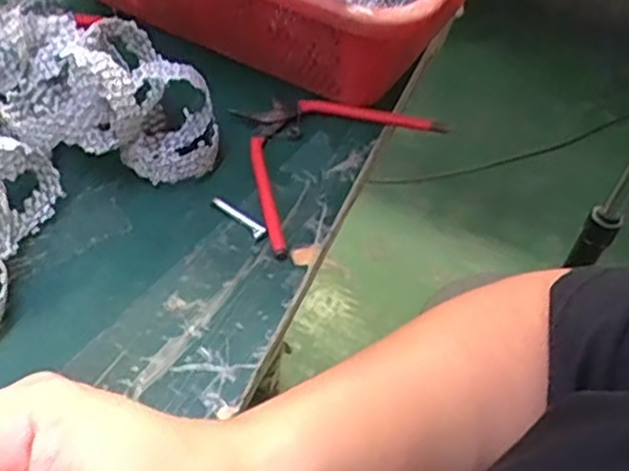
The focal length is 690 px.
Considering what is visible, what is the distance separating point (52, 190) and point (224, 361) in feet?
0.509

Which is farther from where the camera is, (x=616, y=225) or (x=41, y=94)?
(x=616, y=225)

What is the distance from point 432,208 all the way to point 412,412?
122.7cm

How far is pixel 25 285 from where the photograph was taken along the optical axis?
0.389m

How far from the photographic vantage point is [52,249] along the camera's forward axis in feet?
1.340

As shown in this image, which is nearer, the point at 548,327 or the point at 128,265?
the point at 548,327

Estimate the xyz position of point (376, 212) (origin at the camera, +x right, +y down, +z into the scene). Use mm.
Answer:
(120, -44, 1351)

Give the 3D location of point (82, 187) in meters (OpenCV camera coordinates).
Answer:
(-0.148, -0.031, 0.436)

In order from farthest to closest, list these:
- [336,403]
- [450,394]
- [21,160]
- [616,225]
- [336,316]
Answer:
[336,316]
[616,225]
[21,160]
[450,394]
[336,403]

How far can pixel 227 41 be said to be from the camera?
506 millimetres

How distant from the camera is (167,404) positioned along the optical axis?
352 mm

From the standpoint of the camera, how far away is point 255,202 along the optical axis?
43.3cm

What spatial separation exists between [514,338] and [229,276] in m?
0.168

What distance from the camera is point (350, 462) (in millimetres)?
250

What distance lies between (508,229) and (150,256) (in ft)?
3.808

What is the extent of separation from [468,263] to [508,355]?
1.045m

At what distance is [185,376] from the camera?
1.181 ft

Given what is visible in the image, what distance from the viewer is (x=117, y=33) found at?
444 millimetres

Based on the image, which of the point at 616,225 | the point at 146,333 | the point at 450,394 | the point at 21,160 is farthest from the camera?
the point at 616,225

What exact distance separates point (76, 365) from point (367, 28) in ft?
0.813

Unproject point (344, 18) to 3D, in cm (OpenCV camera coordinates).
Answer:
(1.7, -12.5, 40.1)

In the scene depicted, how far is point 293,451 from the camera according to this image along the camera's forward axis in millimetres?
235

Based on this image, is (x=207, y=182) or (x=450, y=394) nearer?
(x=450, y=394)
